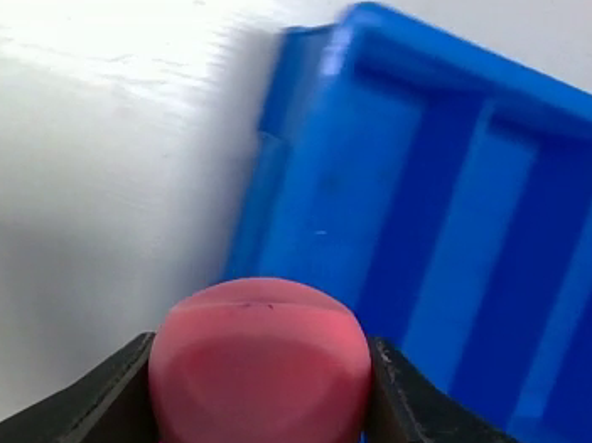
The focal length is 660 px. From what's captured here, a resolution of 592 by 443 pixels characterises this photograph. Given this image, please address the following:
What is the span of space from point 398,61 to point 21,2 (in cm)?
16.7

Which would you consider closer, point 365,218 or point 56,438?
point 56,438

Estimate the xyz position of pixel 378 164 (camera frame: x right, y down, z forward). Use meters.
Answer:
(0.044, -0.030, 0.361)

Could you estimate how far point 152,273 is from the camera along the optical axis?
337mm

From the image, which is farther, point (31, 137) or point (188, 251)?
point (188, 251)

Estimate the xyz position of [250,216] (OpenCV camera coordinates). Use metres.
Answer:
(-0.021, -0.002, 0.313)

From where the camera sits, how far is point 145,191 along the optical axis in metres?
0.327

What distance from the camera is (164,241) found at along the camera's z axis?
0.335 meters

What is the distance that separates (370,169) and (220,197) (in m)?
0.083

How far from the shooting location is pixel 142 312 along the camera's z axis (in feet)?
1.112

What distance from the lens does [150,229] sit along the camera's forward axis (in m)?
0.332

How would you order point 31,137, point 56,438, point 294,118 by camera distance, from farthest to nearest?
point 31,137 → point 294,118 → point 56,438

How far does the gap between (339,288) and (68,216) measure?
0.490 feet

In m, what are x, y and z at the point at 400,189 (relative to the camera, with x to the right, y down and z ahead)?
(0.057, -0.017, 0.363)

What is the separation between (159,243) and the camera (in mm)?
335

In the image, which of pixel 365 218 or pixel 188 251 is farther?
pixel 365 218

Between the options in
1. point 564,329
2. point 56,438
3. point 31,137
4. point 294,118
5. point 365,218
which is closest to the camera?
point 56,438

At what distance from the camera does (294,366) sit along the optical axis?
4.76 inches

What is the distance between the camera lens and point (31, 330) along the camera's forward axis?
322mm

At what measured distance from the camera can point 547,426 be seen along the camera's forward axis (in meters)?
0.428

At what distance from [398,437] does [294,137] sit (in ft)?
0.597

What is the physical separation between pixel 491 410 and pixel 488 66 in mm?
196

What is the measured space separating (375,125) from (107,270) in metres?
0.158
